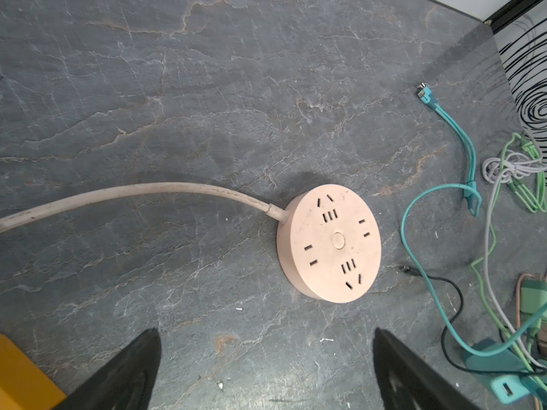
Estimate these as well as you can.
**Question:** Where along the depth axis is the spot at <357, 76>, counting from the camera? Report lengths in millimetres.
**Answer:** 309

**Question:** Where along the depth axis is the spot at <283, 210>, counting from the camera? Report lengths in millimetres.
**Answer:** 207

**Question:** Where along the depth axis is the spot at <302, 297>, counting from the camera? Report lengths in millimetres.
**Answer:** 216

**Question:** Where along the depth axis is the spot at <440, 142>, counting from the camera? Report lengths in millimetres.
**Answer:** 355

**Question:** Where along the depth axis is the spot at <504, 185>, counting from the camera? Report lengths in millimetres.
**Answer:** 404

